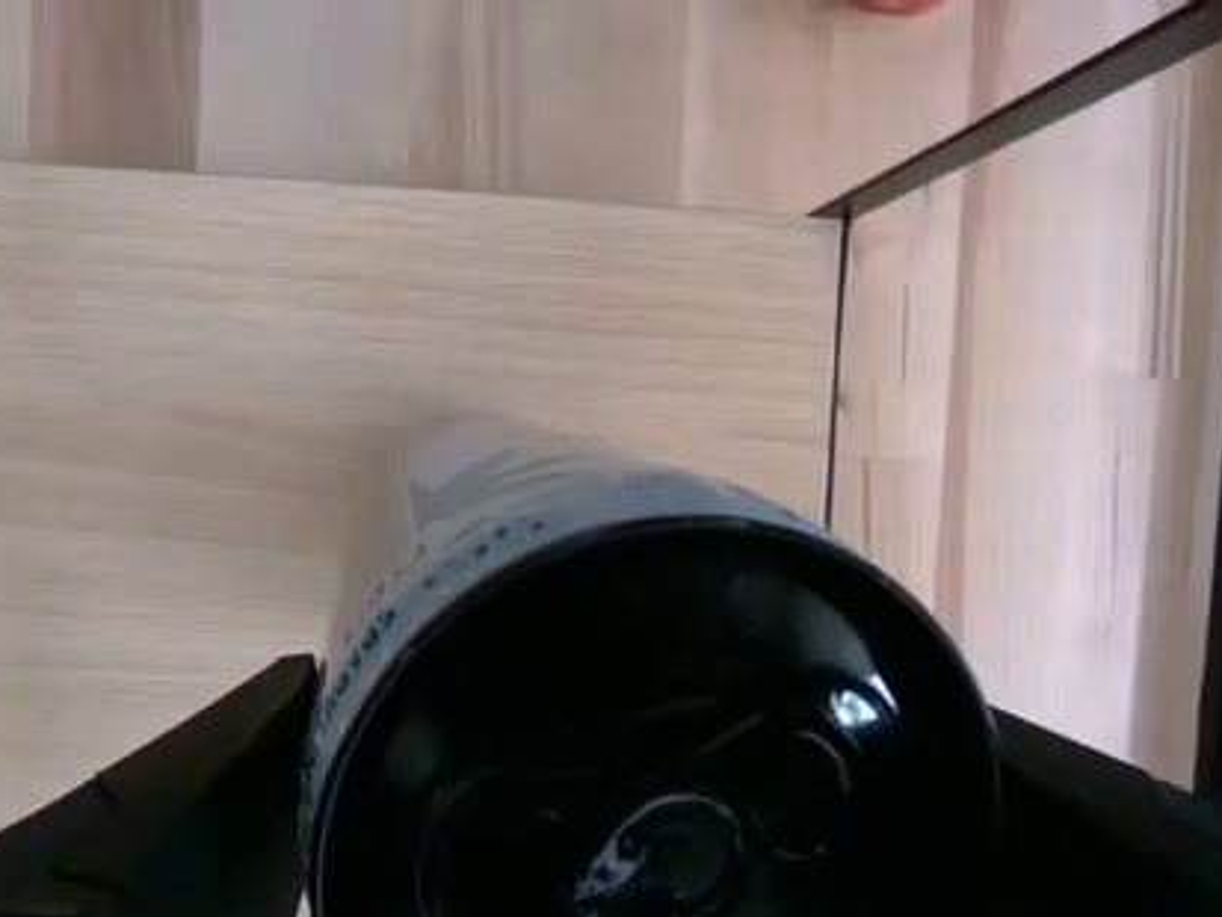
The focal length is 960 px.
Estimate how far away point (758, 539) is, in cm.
7.3
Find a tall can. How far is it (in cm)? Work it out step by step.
Pixel: (652, 782)
Endpoints: (309, 742), (992, 742)
Apparent size = 992 - 309 = 683 px
Real size: about 5.6 cm
Depth = focal length * real size / apparent size = 960 * 5.6 / 683 = 7.9 cm
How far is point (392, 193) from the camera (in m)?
0.229
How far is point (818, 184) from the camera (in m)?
0.288
